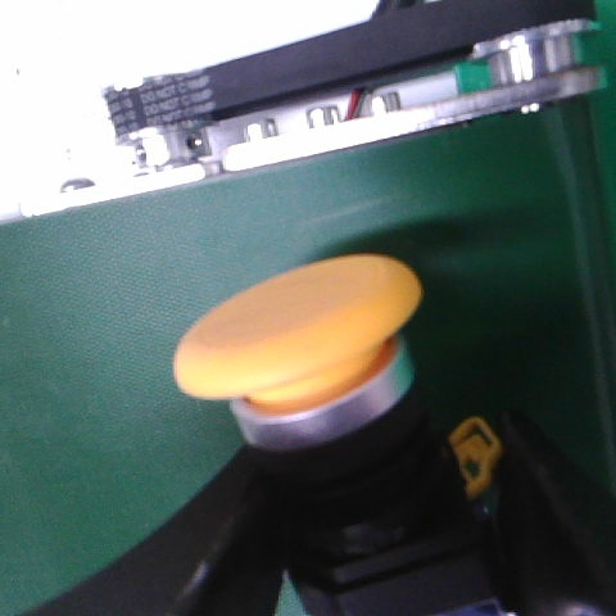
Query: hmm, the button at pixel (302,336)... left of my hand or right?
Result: left
